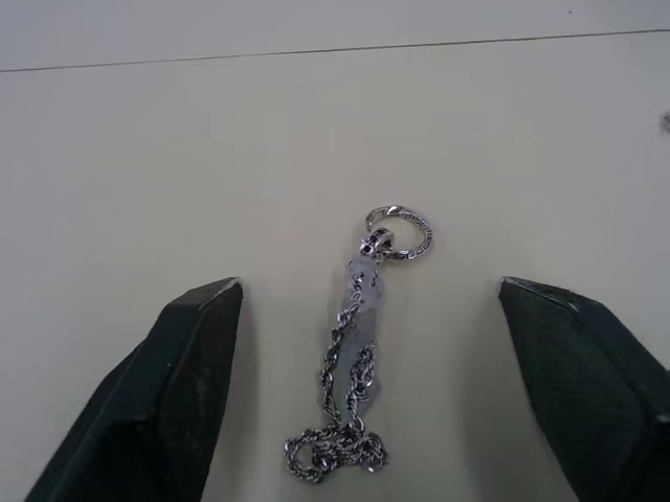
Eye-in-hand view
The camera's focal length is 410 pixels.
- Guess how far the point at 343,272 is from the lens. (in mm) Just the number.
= 111
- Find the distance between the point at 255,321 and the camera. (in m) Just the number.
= 0.104
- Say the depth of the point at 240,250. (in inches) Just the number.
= 4.6
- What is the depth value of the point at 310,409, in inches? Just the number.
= 3.6
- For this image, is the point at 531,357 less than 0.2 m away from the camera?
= yes
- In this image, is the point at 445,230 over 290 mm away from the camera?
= no
